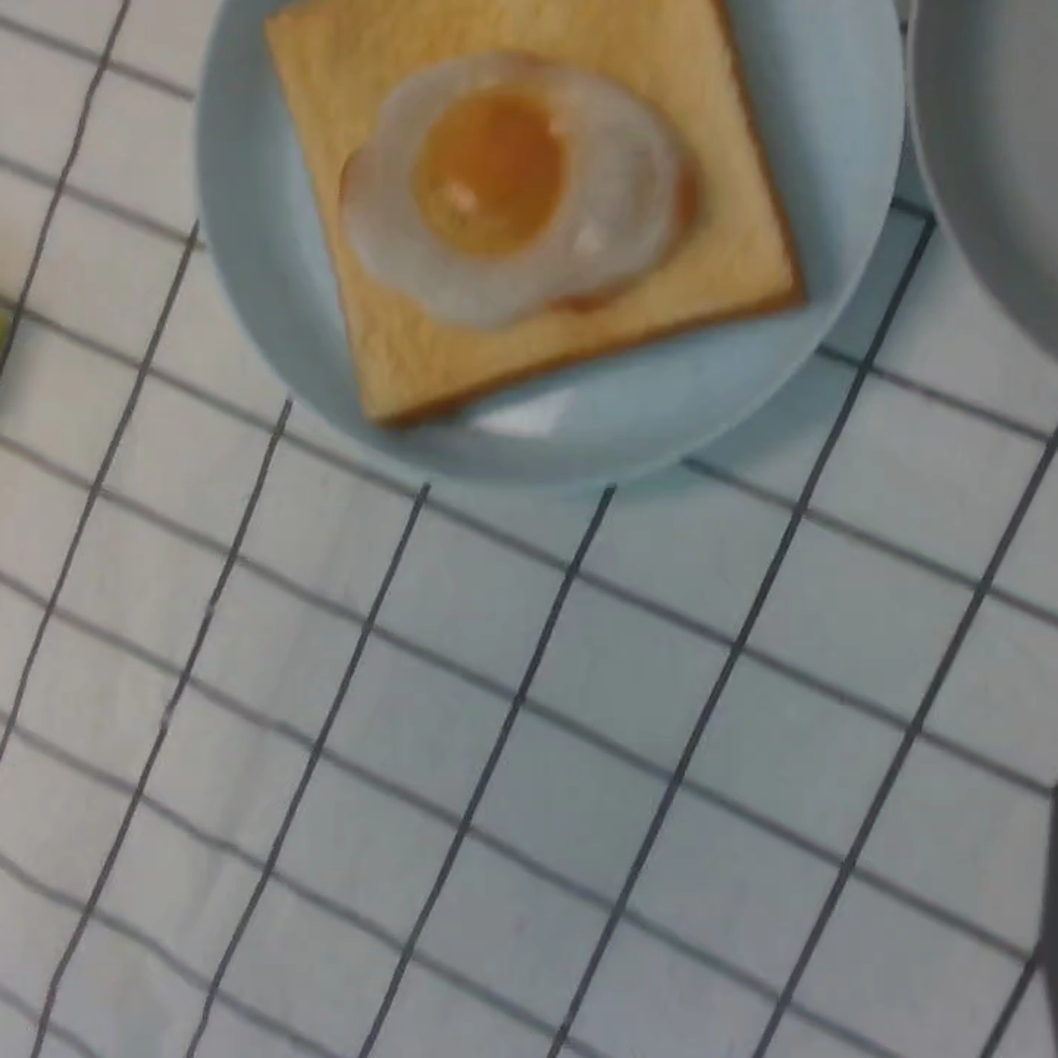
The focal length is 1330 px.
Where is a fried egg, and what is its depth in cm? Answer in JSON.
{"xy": [517, 174], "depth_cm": 32.0}
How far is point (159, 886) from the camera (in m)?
0.399
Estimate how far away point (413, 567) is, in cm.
37.1
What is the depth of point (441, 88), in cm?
32.5
